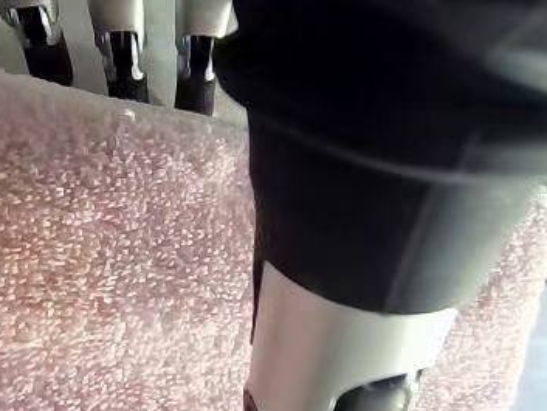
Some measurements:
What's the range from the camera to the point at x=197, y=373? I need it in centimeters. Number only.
13.9
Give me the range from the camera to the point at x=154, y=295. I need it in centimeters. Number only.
13.7
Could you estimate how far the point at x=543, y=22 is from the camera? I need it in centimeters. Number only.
4.9
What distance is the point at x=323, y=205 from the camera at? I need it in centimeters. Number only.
6.9
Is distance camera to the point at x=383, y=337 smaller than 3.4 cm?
Nope
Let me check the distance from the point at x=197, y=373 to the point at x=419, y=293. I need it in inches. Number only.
3.4
